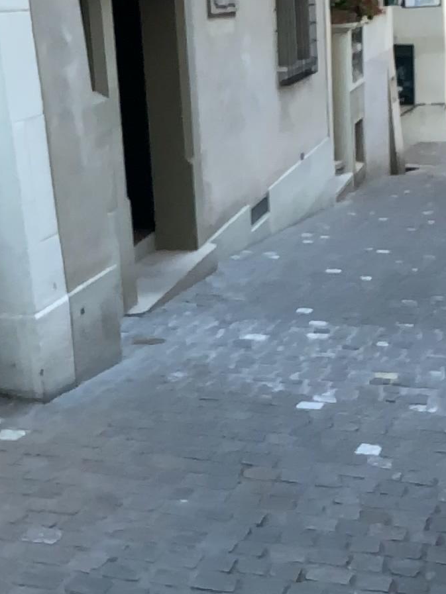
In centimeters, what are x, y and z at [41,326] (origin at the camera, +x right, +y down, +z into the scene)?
(-68, 11, 419)

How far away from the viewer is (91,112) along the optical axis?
4.91 meters

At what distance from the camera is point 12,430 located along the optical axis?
12.7 ft

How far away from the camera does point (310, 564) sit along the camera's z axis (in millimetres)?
2838

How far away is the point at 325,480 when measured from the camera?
3.42 m

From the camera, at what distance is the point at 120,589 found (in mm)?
2705

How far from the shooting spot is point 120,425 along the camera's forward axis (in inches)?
154

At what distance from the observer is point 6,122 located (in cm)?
405

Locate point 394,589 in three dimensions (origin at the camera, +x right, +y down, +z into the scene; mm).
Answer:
(427, 720, 2709)

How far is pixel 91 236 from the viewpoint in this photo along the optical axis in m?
4.82

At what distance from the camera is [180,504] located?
3.21 meters
